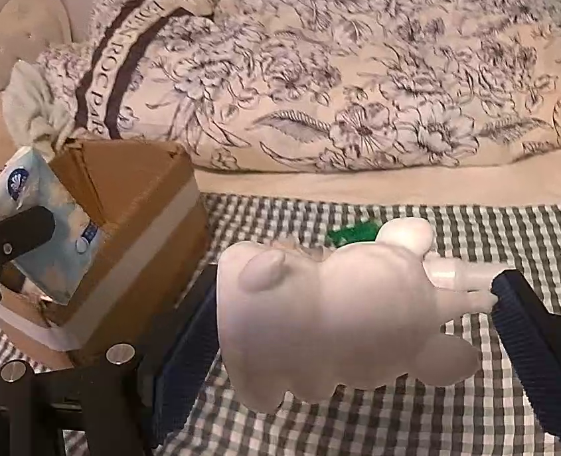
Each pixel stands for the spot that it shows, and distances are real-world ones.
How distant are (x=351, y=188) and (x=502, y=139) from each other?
0.839ft

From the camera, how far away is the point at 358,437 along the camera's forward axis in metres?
0.327

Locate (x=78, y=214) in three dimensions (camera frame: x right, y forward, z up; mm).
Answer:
(-119, 219, 3)

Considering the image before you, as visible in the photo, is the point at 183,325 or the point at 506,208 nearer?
the point at 183,325

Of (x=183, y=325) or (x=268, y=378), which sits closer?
(x=183, y=325)

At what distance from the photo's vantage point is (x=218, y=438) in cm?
35.1

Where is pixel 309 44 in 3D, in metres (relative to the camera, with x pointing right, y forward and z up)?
(0.043, 0.673, 0.323)

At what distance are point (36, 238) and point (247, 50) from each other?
1.923 feet

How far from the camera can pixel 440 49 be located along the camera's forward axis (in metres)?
0.630

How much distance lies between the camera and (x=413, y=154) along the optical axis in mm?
605

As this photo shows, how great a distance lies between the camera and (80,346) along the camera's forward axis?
0.332 metres

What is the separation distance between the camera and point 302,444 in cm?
33.3

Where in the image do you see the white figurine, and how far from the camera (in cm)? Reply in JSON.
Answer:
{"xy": [344, 307], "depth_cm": 10.7}

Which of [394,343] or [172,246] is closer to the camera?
[394,343]

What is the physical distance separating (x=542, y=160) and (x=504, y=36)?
9.31 inches

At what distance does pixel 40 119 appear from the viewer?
828mm

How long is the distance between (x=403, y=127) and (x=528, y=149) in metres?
0.215

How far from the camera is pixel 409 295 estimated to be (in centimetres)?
10.6
